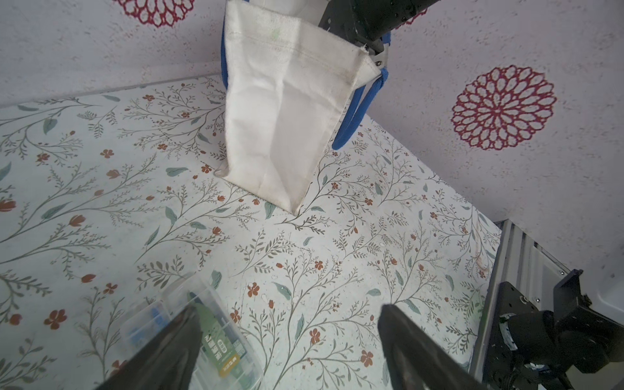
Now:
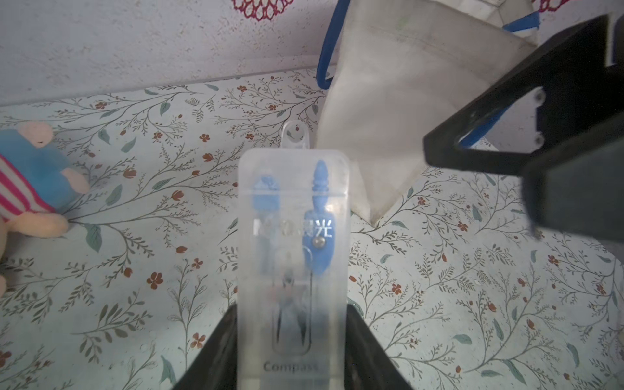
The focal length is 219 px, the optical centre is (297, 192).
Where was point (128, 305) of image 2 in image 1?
[21, 356]
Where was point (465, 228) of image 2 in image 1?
[370, 203]
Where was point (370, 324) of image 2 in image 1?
[298, 301]
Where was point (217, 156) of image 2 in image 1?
[124, 171]
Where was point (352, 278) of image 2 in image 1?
[279, 265]
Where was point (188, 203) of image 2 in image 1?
[93, 227]
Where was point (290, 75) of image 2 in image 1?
[202, 81]
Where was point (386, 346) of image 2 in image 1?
[313, 316]
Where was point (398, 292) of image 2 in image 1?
[320, 267]
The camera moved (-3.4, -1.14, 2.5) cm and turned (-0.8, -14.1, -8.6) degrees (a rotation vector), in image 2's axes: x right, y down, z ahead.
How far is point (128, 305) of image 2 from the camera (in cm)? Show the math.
Same point in image 1: (21, 356)
Lens distortion: small, but non-square pixels can throw off triangulation
Depth ≈ 22.8 cm
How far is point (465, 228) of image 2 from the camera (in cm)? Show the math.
Same point in image 1: (370, 203)
Lens distortion: small
With the camera's turn undone = (370, 203) rotated by (0.8, 14.1, 8.6) degrees = (434, 218)
Disparity in x = 434 - 465 = -31 px
Pixels from centre = 434 - 297 = 137 px
Depth = (focal length · move right - pixels from centre · move ahead) / disparity = (219 · (-3.4) - 137 · 2.5) / (-31) = (-744.6 - 342.5) / (-31) = -1087.1 / (-31) = 35.1 cm
